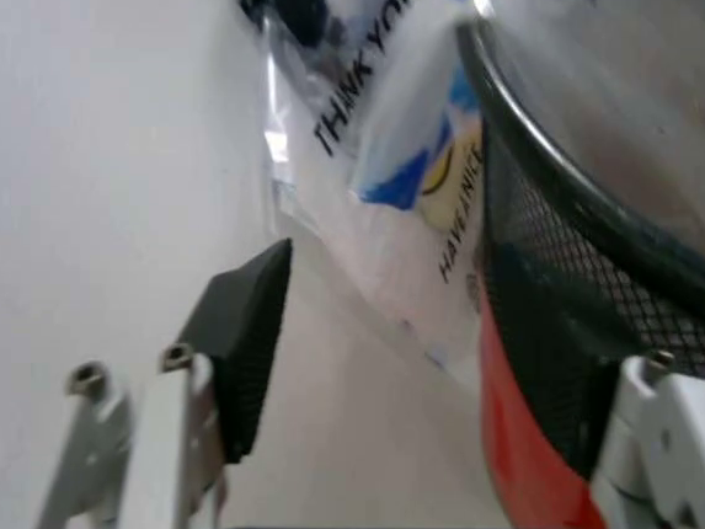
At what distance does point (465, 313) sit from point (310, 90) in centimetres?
21.3

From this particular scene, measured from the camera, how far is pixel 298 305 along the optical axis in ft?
1.248

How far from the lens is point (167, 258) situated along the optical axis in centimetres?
34.2

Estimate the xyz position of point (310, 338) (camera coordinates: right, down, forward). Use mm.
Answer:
(-39, 54, 384)

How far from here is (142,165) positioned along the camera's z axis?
0.337 meters

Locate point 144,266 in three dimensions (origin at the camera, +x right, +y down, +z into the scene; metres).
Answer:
(-0.174, 0.001, 0.336)

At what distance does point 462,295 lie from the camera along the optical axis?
1.281 ft

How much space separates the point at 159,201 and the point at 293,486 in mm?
227

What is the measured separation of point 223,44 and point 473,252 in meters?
0.291

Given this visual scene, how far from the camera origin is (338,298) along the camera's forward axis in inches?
15.55

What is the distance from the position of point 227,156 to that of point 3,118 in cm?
16.1

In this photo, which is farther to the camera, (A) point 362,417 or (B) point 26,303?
(A) point 362,417

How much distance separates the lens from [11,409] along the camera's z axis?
0.303m

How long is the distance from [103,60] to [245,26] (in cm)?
11.9

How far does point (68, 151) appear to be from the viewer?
1.046ft

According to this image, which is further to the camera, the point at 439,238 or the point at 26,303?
the point at 439,238

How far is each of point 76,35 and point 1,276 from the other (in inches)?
5.97

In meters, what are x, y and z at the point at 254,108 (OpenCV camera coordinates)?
(-0.090, -0.107, 0.370)

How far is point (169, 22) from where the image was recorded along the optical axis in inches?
13.61

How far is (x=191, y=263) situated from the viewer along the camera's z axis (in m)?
0.349
